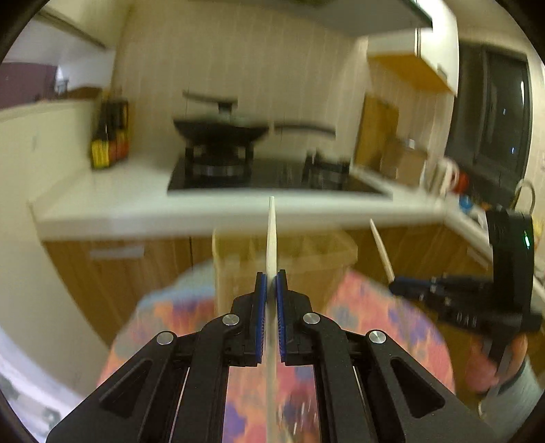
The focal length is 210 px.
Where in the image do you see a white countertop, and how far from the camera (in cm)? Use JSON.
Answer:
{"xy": [111, 195], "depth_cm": 38.6}

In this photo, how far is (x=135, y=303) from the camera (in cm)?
44.3

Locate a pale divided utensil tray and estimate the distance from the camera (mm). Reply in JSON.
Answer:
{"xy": [307, 253], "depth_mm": 313}

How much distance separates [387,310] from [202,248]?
41.5 cm

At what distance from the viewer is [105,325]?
445 mm

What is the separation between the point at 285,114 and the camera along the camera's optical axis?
91.6cm

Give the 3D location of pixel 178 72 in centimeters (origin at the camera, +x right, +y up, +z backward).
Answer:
(-39.3, 62.8, -66.1)

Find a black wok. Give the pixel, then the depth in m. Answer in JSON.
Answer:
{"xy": [221, 129], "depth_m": 0.500}

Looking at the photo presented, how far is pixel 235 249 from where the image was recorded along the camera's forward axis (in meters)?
0.279

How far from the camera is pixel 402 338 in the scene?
0.985 feet

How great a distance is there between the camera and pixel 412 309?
1.204 ft

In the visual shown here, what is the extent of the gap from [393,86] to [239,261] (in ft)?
4.639

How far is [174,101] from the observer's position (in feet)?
2.362

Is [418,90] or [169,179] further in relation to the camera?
[418,90]

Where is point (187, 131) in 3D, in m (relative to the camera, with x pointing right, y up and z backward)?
(-0.231, 0.248, -0.509)

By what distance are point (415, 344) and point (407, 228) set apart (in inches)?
20.32

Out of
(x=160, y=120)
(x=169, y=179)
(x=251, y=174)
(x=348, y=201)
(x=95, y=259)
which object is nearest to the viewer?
(x=95, y=259)

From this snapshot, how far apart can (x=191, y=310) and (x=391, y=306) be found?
0.394 meters

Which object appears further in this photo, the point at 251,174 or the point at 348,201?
the point at 251,174

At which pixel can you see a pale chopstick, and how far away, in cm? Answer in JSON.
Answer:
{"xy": [271, 236], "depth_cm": 14.5}

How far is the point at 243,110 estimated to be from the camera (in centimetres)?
84.7
